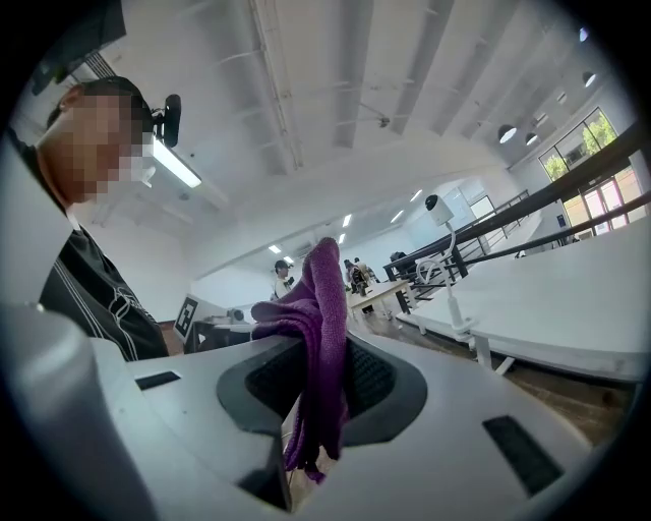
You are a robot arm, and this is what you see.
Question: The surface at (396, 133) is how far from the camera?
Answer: 10.3 feet.

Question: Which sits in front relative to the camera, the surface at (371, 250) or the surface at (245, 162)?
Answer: The surface at (245, 162).

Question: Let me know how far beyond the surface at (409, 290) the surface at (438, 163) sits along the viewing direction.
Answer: 4.5 feet.

